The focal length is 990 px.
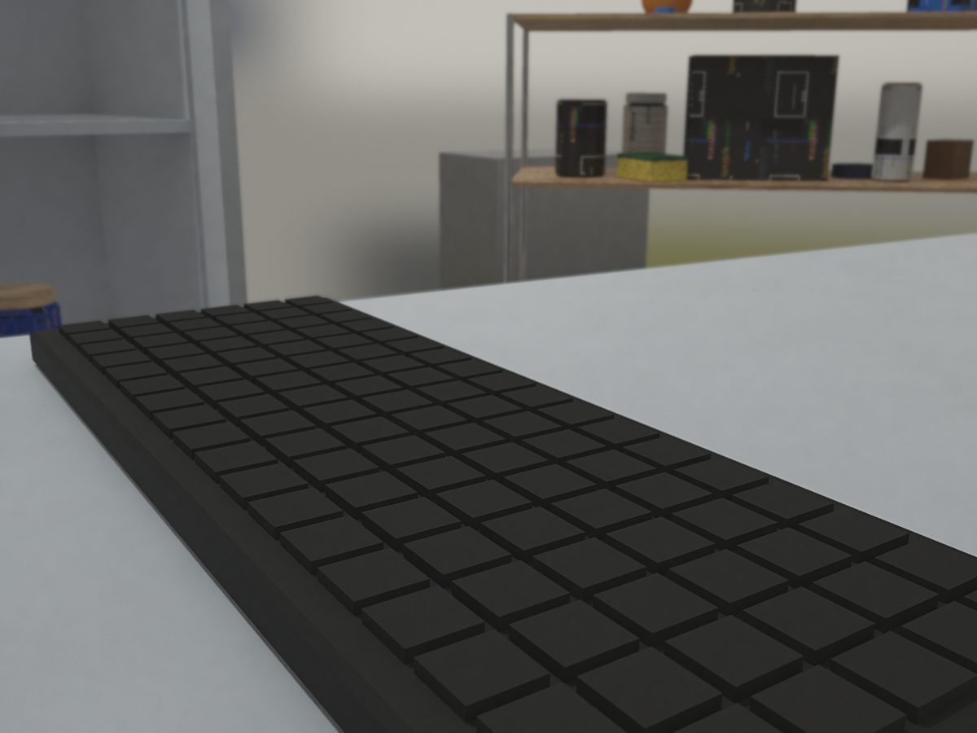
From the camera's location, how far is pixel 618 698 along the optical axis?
0.151m

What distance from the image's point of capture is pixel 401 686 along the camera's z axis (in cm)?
15.9

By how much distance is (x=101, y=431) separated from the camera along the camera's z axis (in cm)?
30.2

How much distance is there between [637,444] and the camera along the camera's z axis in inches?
10.27

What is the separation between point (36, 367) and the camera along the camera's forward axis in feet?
1.290

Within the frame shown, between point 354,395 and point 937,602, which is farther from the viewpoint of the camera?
point 354,395

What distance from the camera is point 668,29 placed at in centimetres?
151.8

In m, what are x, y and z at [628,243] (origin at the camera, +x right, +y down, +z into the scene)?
(0.421, -0.370, 2.960)

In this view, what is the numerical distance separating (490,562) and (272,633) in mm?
44

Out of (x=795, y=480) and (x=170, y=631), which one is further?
(x=795, y=480)

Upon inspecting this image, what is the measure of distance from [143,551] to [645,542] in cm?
12.0

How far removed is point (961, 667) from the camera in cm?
16.0

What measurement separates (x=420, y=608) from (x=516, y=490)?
0.062 metres

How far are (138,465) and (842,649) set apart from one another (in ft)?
0.604

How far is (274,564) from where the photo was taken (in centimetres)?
20.1

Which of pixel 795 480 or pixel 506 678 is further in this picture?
pixel 795 480

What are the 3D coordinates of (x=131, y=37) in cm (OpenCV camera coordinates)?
(-41.5, -38.2, 114.8)
